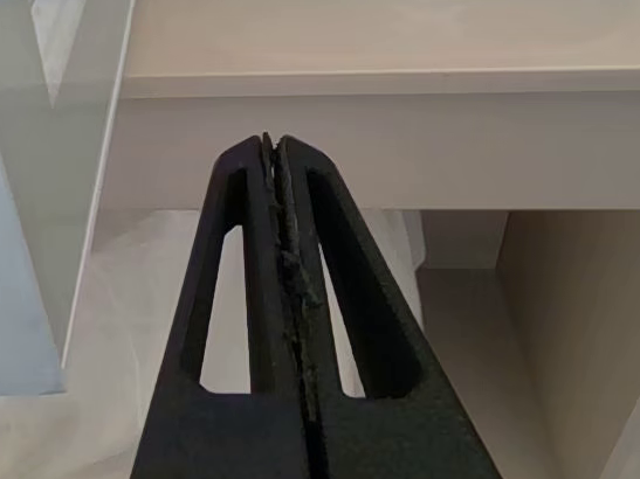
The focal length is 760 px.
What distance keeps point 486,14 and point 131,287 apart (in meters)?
0.37

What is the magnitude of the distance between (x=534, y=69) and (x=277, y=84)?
13.7 cm

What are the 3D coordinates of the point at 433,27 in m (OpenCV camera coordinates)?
(0.064, -0.126, 0.455)

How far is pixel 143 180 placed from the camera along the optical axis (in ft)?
1.50

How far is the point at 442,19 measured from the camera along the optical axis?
46.3cm

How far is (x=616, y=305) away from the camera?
68.0 cm

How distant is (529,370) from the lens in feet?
2.91

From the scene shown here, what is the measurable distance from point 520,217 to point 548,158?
0.45 metres

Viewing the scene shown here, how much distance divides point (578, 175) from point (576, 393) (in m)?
0.35

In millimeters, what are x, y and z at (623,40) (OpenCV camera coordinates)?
(167, -113, 446)

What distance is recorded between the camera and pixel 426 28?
1.486 ft

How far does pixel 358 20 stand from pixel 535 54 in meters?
0.10

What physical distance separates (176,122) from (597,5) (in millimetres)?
265

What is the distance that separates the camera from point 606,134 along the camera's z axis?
461mm

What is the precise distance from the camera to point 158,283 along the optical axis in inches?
25.30

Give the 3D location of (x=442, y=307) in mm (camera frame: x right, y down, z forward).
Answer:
(142, 81, 952)

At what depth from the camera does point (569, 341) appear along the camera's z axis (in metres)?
0.78

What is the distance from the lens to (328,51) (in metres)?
0.43
